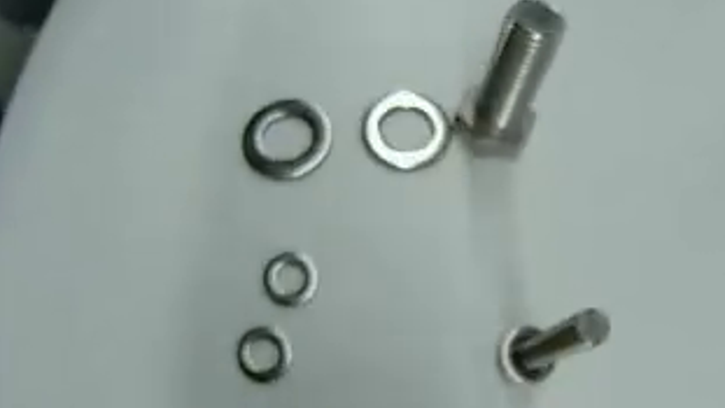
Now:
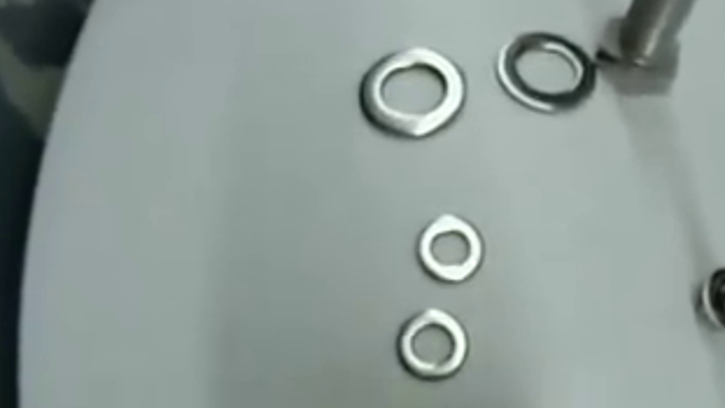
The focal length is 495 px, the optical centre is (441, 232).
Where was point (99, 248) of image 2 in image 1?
[30, 237]
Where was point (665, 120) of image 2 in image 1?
[507, 185]
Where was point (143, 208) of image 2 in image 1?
[66, 209]
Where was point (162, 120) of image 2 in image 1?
[90, 133]
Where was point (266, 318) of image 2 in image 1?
[145, 314]
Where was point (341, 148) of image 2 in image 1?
[222, 181]
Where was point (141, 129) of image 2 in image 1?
[73, 139]
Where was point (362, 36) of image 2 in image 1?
[260, 80]
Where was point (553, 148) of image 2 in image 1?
[399, 202]
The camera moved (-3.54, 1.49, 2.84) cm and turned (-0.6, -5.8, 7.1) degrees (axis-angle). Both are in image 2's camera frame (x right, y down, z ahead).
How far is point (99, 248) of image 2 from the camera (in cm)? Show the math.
Same point in image 1: (30, 237)
Lens distortion: too large to triangulate
Estimated depth ≈ 14.2 cm
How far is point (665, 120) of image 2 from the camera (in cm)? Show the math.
Same point in image 1: (507, 185)
Lens distortion: too large to triangulate
Estimated depth ≈ 15.8 cm
